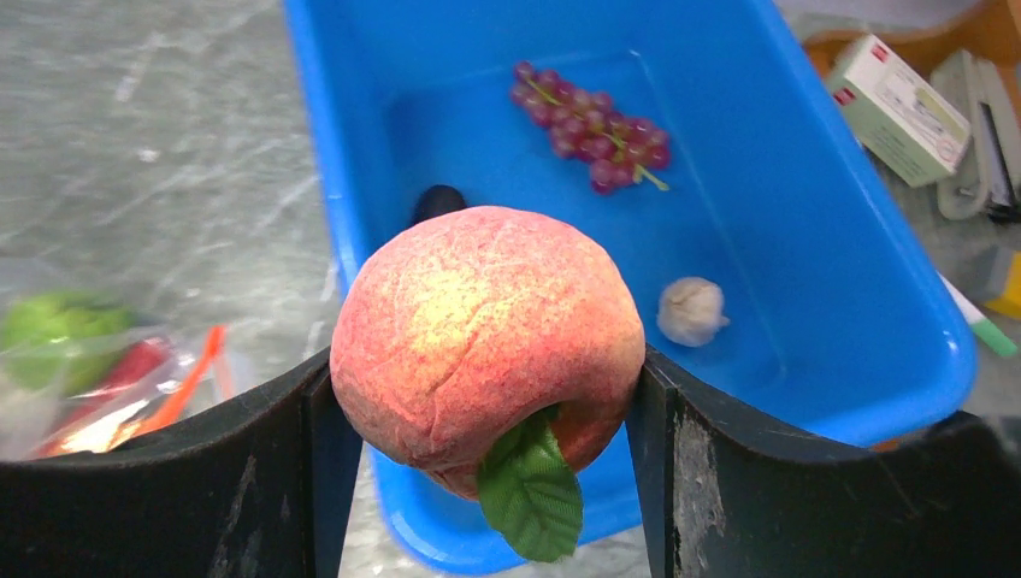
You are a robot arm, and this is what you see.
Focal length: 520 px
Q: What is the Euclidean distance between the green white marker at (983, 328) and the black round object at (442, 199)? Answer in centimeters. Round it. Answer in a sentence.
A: distance from the green white marker at (983, 328) to the black round object at (442, 199) is roughly 41 centimeters
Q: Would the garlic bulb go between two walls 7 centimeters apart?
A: Yes
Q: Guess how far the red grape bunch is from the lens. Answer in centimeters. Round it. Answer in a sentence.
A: The z-distance from the camera to the red grape bunch is 41 centimeters.
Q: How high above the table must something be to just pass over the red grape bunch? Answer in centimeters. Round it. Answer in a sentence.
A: The top of the red grape bunch is 4 centimeters above the table.
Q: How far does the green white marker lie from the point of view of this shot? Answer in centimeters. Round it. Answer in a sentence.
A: In this image, the depth of the green white marker is roughly 38 centimeters.
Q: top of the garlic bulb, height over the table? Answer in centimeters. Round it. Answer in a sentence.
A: The top of the garlic bulb is 4 centimeters above the table.
